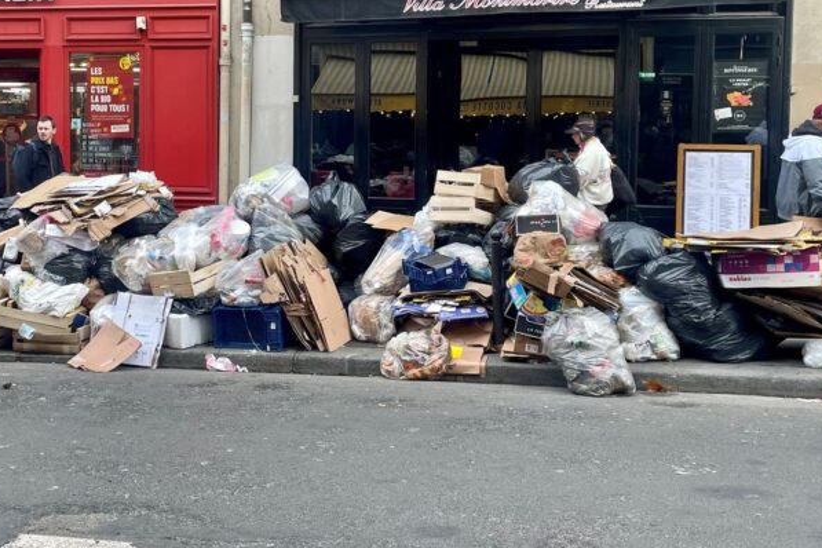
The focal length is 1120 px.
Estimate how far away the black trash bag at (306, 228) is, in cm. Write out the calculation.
Opposite edges: (299, 213), (319, 244)
Physical span ~ 33.4 cm
Span in pixels = sqrt((319 - 299)**2 + (244 - 213)**2) = 37 px
Depth = focal length * physical span / span in pixels = 1120 * 33.4 / 37 = 1011.0 cm
